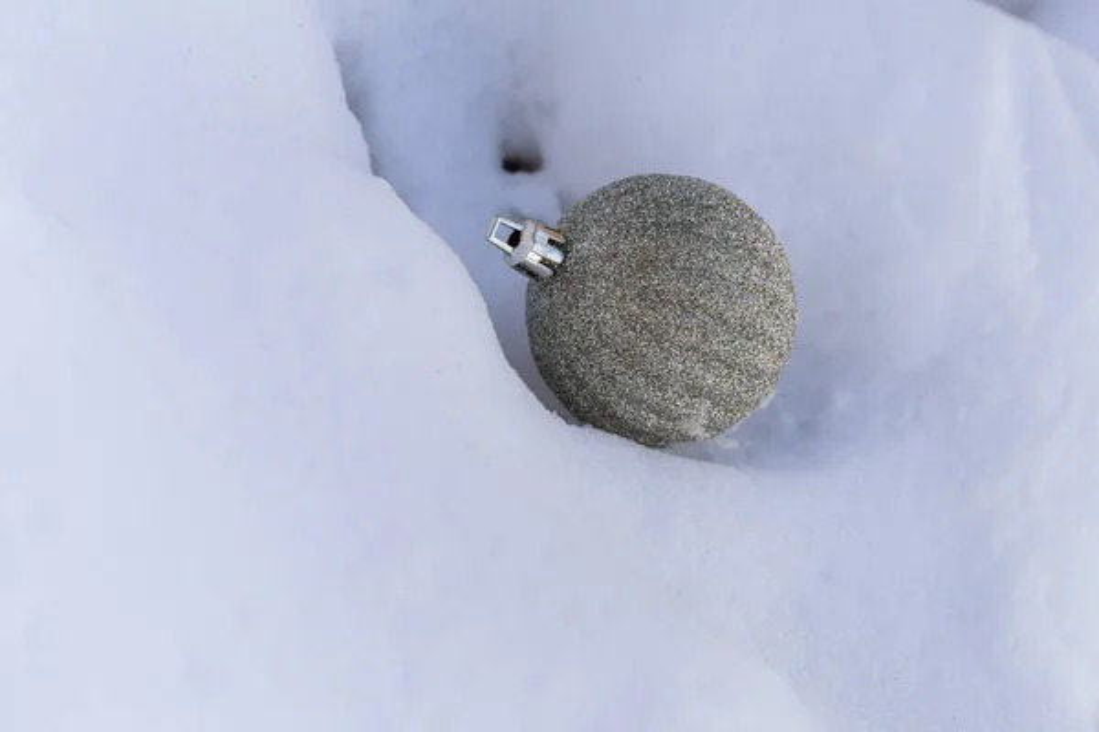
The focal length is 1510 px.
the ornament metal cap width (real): 1cm
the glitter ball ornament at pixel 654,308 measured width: 6cm
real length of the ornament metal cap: 2cm
